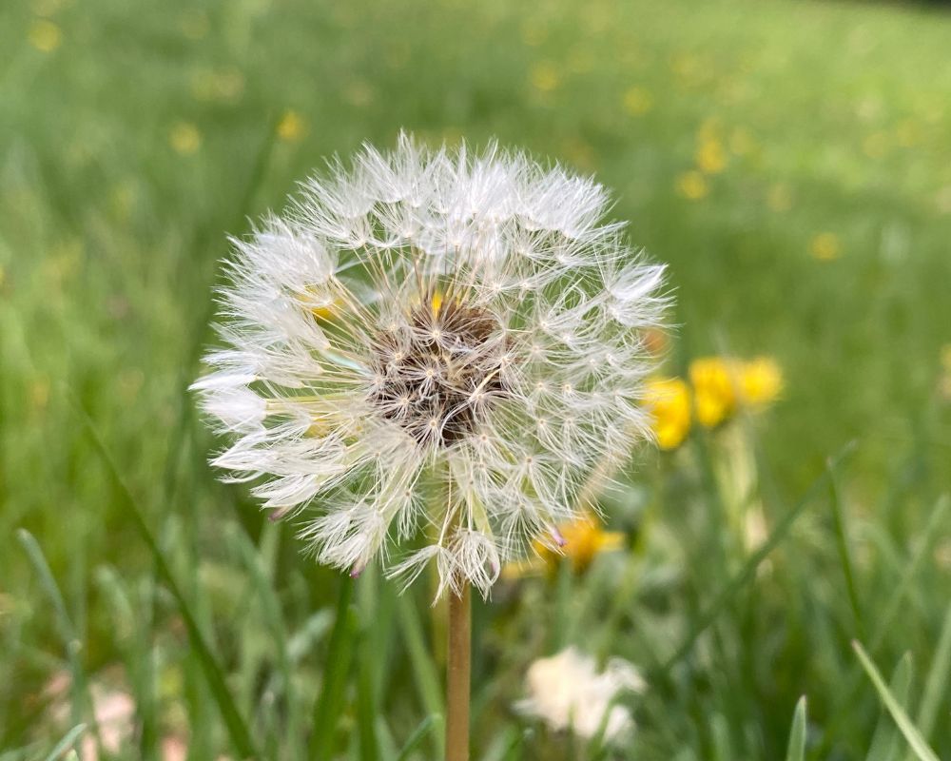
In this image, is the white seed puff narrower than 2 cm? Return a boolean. False
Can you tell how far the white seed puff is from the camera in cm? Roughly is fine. 14 cm.
